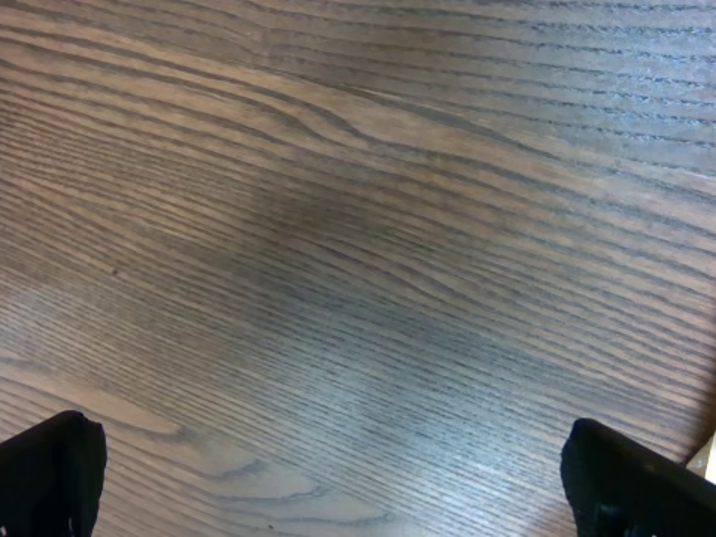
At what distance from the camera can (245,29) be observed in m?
0.17

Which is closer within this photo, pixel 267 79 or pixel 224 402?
pixel 267 79

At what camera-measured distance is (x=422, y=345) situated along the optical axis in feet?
0.61

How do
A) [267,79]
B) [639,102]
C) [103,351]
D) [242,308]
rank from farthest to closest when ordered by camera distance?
[103,351] → [242,308] → [267,79] → [639,102]

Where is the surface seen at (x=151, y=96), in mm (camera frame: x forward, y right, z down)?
(183, -80, -67)

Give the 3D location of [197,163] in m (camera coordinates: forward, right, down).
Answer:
(0.186, -0.063, -0.041)

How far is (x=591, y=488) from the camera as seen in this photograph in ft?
0.29

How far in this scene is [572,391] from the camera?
0.18 meters

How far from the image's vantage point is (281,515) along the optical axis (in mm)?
225

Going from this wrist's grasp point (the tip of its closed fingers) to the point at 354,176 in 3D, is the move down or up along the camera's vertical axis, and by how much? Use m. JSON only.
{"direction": "up", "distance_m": 0.067}

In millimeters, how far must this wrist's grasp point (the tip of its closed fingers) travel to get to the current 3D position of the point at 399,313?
93

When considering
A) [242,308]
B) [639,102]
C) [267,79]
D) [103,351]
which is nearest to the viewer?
[639,102]

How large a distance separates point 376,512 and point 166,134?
0.595ft

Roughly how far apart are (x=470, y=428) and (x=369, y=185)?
0.332 feet

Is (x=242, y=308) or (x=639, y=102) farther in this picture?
(x=242, y=308)

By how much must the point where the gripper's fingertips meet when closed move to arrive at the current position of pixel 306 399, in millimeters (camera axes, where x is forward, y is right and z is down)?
(109, -15, 21)

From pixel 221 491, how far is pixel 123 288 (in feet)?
0.35

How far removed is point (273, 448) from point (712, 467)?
0.17 metres

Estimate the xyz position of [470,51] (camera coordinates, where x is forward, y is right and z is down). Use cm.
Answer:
(15.5, 3.5, -6.9)

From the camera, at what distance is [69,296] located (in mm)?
219

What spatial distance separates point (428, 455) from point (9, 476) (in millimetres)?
158

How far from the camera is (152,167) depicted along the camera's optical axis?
0.19m

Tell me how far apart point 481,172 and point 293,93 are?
0.233 feet

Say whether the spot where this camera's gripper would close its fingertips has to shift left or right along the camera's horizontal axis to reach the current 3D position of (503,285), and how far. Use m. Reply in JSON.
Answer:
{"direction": "right", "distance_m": 0.057}

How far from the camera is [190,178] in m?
0.19

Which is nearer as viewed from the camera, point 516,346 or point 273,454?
point 516,346

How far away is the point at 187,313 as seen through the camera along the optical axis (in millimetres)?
206
